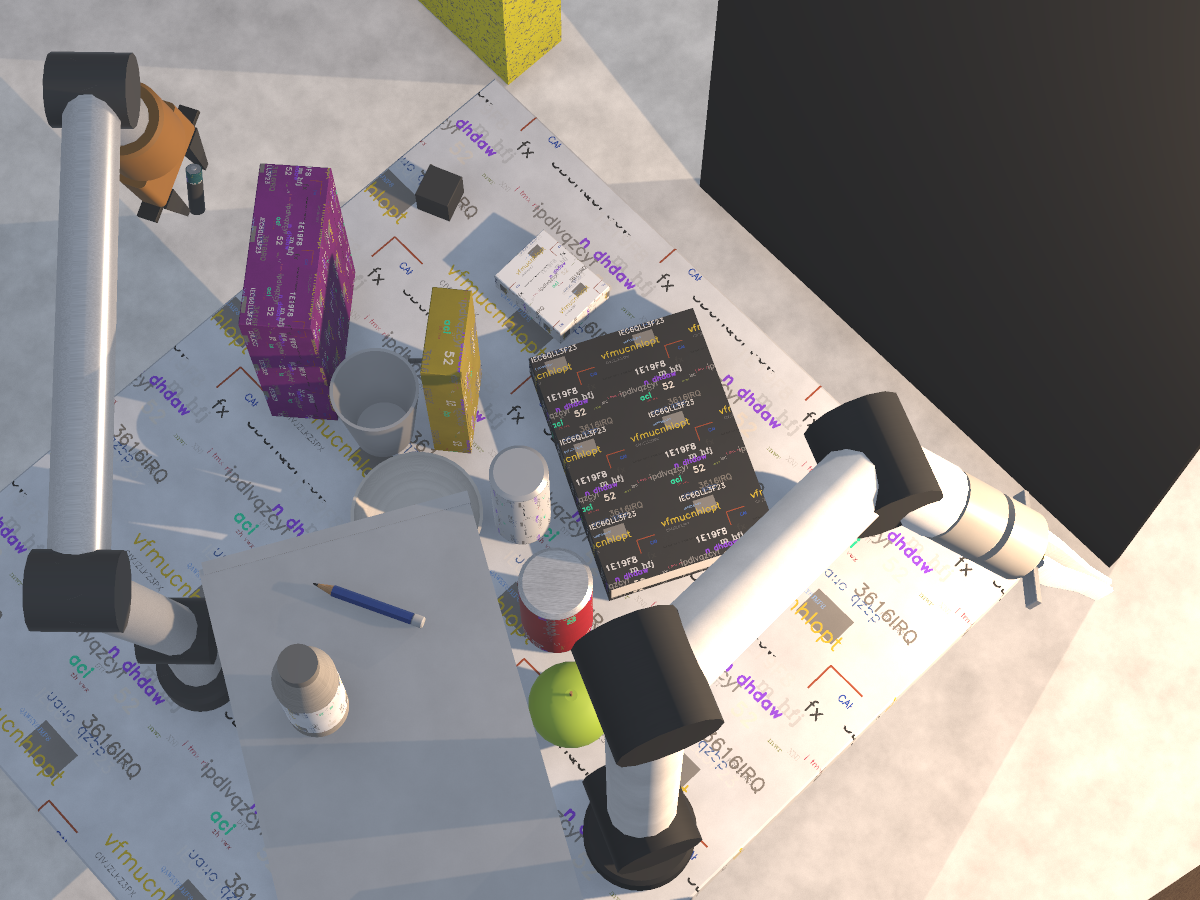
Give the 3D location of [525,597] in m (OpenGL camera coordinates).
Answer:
(-0.065, -0.128, -2.006)

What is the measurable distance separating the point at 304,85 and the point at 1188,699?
142.3 cm

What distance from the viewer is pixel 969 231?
2560 mm

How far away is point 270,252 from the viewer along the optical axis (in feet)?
6.567

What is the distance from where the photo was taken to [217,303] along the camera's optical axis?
9.972 feet

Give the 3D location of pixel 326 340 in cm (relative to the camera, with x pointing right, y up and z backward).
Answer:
(-24.6, 9.9, -207.5)

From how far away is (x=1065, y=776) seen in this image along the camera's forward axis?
111.47 inches

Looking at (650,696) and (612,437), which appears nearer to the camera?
(650,696)

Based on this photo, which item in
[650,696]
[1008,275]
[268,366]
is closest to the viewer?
[650,696]

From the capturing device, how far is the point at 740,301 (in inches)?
119.82

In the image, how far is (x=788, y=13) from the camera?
2.531m

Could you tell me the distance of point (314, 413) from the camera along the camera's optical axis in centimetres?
217.5

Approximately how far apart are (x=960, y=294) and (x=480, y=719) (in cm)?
110.2

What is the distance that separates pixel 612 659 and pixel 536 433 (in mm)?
708

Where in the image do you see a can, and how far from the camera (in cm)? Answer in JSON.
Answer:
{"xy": [520, 494], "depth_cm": 202.4}

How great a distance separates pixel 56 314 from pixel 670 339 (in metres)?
0.687

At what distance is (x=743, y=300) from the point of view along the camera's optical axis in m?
3.044

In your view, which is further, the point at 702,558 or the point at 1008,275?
the point at 1008,275
